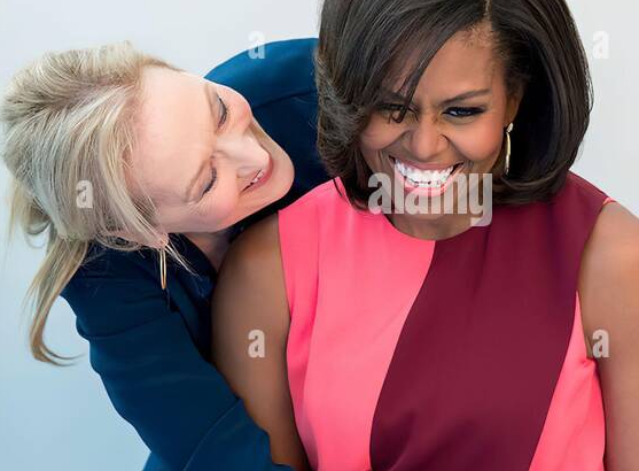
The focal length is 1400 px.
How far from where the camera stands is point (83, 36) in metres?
2.56

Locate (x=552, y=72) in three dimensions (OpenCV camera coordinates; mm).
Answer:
(256, -179, 1526)

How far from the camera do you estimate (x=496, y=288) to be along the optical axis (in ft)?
5.32

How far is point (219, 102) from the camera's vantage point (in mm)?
1655

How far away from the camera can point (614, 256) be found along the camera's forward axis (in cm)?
159

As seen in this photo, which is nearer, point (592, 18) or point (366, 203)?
point (366, 203)

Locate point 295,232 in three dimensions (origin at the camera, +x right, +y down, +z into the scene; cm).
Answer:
(-3, 0, 168)

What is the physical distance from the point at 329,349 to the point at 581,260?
310 millimetres

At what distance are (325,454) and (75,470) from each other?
1.14m

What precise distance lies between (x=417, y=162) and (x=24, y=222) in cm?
49

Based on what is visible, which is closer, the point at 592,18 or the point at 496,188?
the point at 496,188

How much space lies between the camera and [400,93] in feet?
4.85

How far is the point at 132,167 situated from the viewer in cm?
160

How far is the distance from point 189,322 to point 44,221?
211mm

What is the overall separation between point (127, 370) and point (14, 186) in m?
0.26

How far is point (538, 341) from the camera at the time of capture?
5.24ft

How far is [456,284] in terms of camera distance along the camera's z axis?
1.63 metres

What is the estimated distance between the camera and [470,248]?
164 cm

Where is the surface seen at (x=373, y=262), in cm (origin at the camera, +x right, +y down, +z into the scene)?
(6, 3, 166)

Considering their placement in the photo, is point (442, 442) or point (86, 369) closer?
point (442, 442)

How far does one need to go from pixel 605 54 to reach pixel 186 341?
1134mm
